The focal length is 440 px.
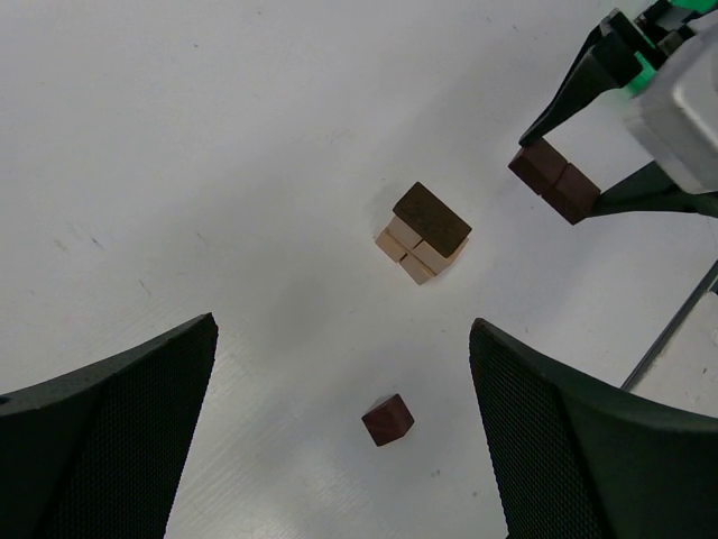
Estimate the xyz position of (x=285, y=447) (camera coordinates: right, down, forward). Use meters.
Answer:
(-0.060, 0.147, 0.368)

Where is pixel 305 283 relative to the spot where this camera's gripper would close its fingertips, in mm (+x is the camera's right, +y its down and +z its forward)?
(-42, -7, 259)

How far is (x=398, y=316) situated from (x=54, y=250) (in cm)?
30.8

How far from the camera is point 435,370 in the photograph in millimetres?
412

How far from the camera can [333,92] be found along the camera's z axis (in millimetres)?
467

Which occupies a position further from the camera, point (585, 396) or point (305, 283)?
point (305, 283)

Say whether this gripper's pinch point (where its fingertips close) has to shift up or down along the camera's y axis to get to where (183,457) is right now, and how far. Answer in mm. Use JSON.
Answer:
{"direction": "down", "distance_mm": 35}

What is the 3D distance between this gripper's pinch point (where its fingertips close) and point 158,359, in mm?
60

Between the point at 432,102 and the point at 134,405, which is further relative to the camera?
the point at 432,102

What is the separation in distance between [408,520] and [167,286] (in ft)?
0.950

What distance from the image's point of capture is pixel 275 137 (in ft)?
1.444

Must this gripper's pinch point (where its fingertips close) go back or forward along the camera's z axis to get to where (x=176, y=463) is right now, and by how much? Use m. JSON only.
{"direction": "back", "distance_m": 0.031}

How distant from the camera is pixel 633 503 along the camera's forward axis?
6.1cm

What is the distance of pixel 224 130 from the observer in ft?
1.416

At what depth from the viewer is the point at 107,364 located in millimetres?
99

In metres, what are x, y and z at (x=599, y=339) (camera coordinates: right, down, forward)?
(0.253, 0.070, 0.454)

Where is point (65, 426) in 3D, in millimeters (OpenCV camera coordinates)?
(-50, 26, 74)

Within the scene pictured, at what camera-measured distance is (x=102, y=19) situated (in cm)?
43.6

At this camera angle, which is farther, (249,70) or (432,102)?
(432,102)

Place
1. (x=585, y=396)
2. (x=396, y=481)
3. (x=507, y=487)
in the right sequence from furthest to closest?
(x=396, y=481) > (x=507, y=487) > (x=585, y=396)

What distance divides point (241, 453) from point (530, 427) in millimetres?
318

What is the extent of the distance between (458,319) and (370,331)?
3.50 inches

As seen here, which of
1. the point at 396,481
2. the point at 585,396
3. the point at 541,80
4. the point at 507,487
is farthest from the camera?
the point at 541,80

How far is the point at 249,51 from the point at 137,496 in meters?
0.465

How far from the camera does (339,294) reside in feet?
1.351

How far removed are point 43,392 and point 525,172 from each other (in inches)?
11.07

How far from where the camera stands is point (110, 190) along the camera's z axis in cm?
39.4
